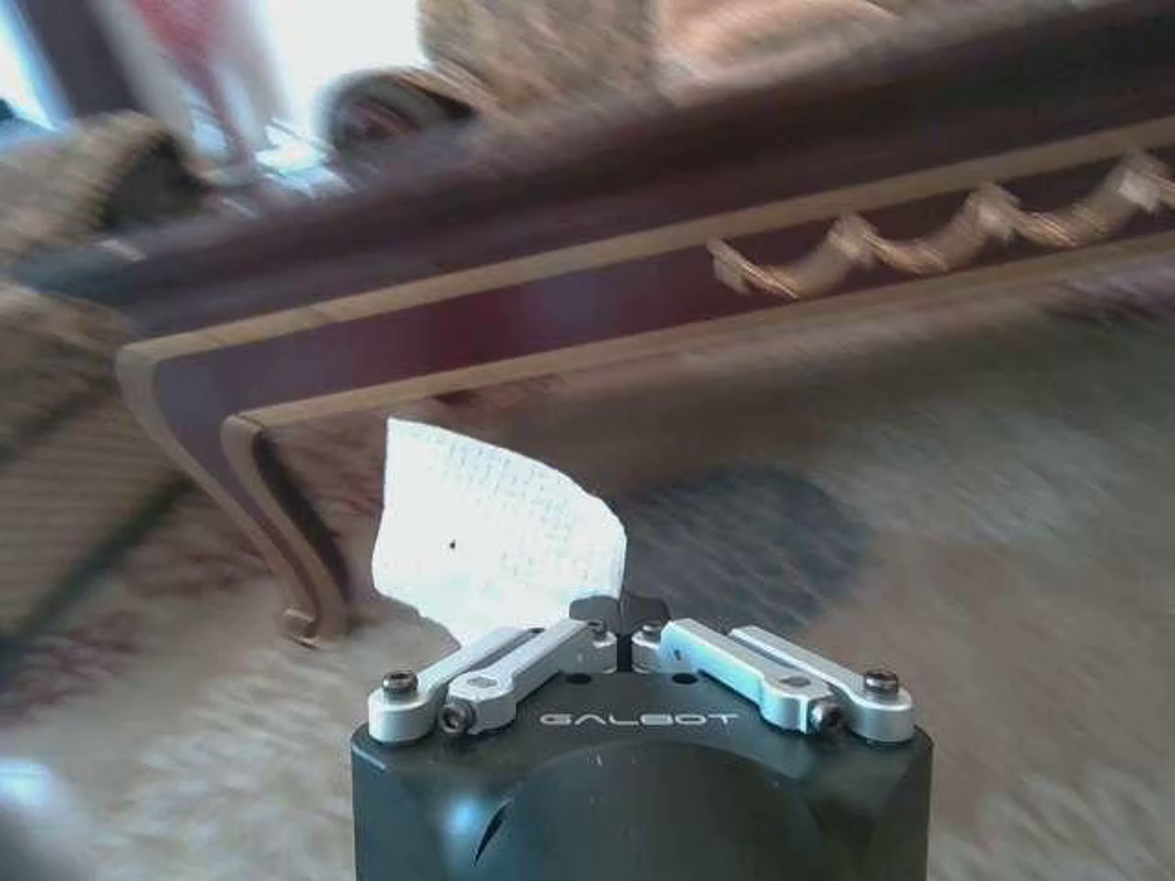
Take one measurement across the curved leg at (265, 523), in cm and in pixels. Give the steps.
Actual size ≈ 39.2 cm
Endpoints: (145, 352), (341, 631)
Apparent size = √((341 − 145)² + (631 − 352)²) = 341 px
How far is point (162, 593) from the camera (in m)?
1.09
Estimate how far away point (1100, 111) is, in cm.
52.7
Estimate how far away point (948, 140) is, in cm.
54.5
